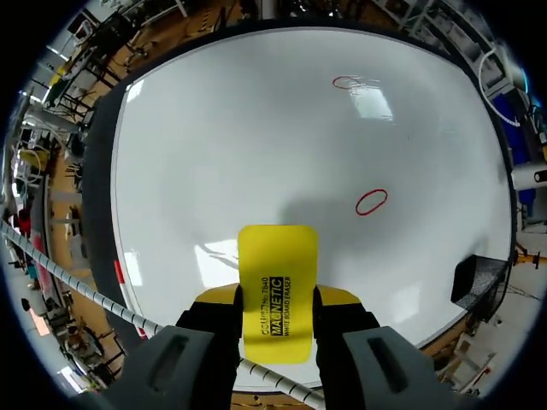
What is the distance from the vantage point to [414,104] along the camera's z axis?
0.583 feet

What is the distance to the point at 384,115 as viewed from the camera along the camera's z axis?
180 mm

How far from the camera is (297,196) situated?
18.2cm

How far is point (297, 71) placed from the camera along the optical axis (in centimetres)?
18.7

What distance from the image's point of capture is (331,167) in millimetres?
181

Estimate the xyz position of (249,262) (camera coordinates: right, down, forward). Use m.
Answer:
(-0.015, 0.029, 0.094)

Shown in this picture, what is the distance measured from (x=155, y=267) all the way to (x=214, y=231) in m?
0.104

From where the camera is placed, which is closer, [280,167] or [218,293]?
[218,293]

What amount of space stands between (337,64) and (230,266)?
0.301 meters

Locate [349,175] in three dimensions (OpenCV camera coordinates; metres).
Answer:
(0.076, -0.036, 0.180)

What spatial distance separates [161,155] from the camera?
0.630 feet

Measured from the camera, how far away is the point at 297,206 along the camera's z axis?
0.181 m

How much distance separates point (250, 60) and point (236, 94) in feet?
0.233

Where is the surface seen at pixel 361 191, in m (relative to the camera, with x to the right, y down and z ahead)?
(0.089, -0.019, 0.179)

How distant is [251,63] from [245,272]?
0.260 metres

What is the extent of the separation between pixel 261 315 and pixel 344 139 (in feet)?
0.610

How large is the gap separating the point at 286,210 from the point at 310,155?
6.4 centimetres

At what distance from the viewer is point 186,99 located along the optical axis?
194 mm

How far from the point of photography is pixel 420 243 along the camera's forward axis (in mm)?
172

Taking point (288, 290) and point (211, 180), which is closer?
point (288, 290)

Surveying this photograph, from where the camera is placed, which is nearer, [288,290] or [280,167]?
[288,290]
